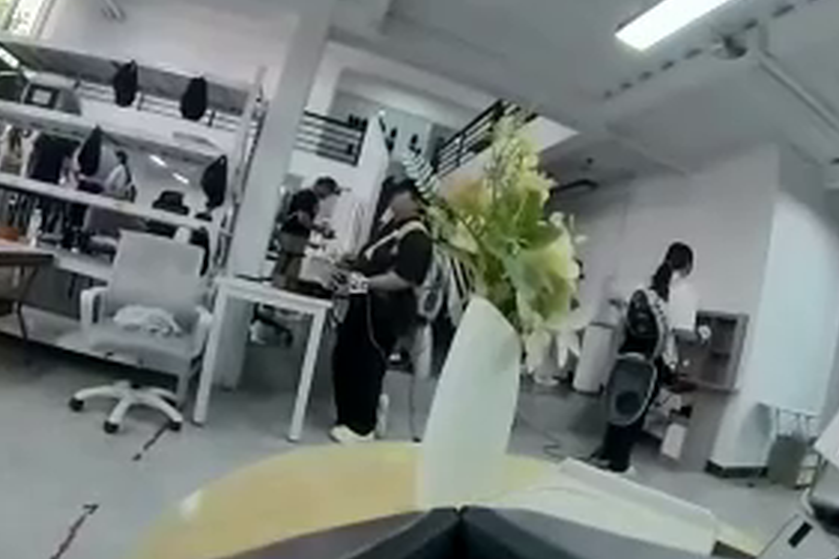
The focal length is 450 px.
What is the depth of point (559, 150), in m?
4.661
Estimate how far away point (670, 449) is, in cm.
342.1
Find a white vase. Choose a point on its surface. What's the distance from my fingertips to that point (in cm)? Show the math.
Where the fingertips would meet: pixel (490, 495), depth ≈ 11.0 cm
White vase: pixel (467, 417), depth ≈ 37.1 cm
Ahead = object depth - fingertip depth = 37.1 - 11.0 = 26.1 cm
Right of the fingertips ≈ -0.1 cm
Down from the fingertips ≈ 5.5 cm
Total distance = √(ahead² + right² + down²) = √(26.1² + (-0.1)² + 5.5²) = 26.7 cm
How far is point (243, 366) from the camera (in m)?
3.201
